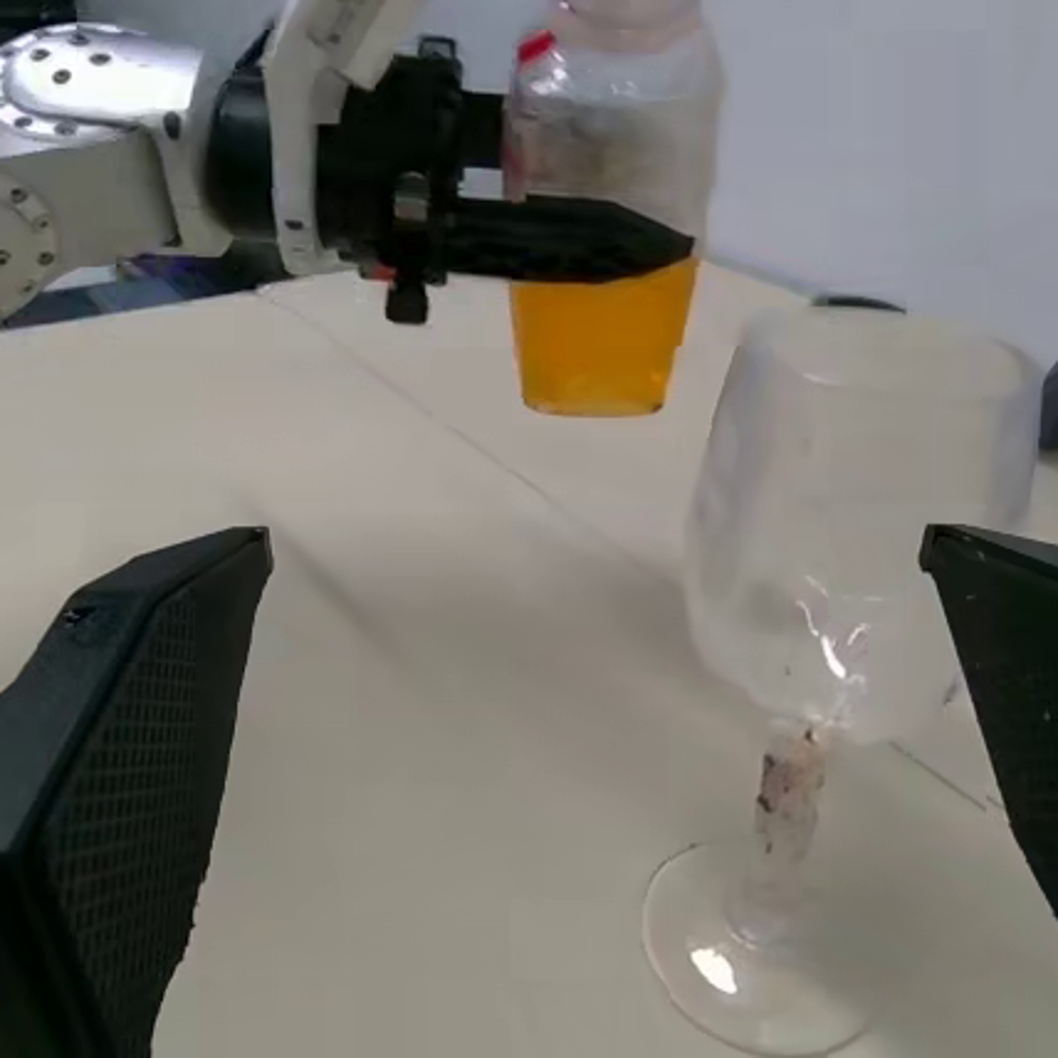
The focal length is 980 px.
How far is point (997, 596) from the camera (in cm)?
9.1
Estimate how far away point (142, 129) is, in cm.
27.2
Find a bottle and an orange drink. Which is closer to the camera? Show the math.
Bottle: pixel (614, 144), depth ≈ 26.0 cm
Orange drink: pixel (599, 334), depth ≈ 29.6 cm
Comparison: 26.0 < 29.6
Closer to the camera: bottle
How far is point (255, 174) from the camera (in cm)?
27.2
